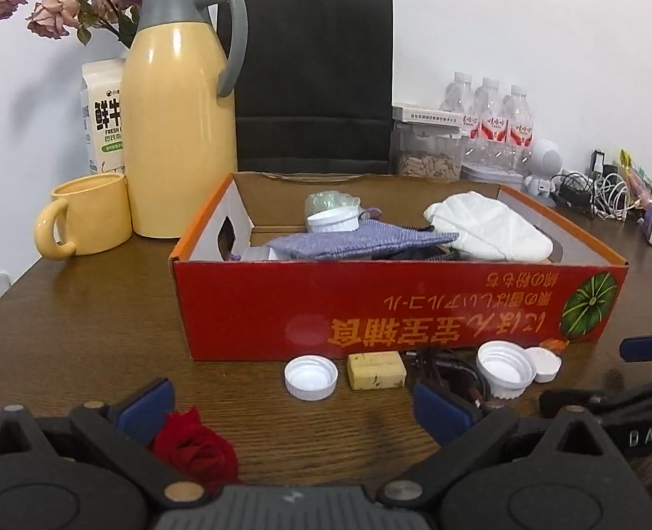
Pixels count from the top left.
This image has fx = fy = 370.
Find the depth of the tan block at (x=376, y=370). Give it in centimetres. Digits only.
20.6

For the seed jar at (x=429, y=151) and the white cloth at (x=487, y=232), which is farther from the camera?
seed jar

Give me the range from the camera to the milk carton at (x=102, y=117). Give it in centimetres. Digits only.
39.7

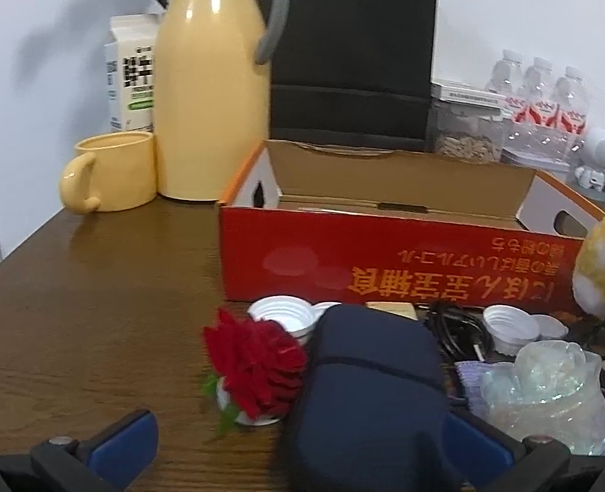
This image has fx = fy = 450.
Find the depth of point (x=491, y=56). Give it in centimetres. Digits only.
67.2

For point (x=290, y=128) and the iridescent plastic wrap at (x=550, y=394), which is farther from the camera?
point (x=290, y=128)

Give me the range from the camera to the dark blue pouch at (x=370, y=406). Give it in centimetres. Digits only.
17.2

